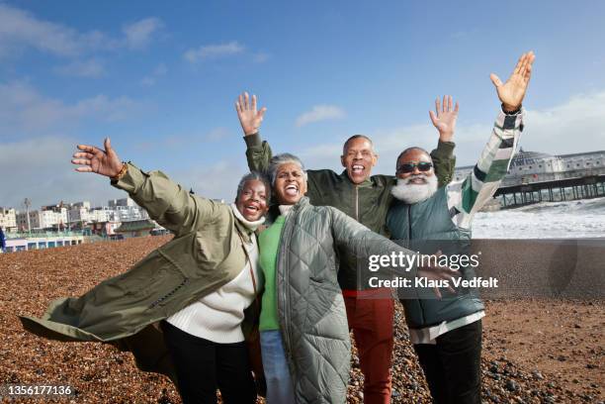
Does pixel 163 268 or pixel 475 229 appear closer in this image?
pixel 163 268

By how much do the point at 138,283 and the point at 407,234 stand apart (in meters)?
1.93

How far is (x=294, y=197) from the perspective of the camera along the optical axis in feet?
10.5

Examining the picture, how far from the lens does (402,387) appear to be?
539cm

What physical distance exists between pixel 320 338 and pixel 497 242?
25.1 metres

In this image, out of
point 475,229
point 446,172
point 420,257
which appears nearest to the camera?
point 420,257

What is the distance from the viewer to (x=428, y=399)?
5.04m

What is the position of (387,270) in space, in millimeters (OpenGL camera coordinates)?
(539, -438, -2803)

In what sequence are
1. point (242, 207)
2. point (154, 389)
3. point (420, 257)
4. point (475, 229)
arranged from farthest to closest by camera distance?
point (475, 229) → point (154, 389) → point (242, 207) → point (420, 257)

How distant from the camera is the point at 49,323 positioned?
295cm

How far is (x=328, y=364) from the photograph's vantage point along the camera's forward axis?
2729 millimetres

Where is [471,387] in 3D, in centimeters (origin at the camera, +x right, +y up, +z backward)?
(117, -129, -306)

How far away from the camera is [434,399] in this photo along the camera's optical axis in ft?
11.0

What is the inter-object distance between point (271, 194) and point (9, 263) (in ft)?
57.2

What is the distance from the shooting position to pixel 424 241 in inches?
121

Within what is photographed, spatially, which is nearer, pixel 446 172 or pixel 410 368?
pixel 446 172

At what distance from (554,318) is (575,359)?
255 centimetres

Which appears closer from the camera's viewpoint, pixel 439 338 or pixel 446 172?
pixel 439 338

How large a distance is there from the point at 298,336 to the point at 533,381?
4.63 meters

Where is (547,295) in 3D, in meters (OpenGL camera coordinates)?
(6.32, -2.41, -11.35)

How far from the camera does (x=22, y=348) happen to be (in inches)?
252

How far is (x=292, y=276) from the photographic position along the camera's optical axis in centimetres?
277

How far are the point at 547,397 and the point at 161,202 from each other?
5215 mm
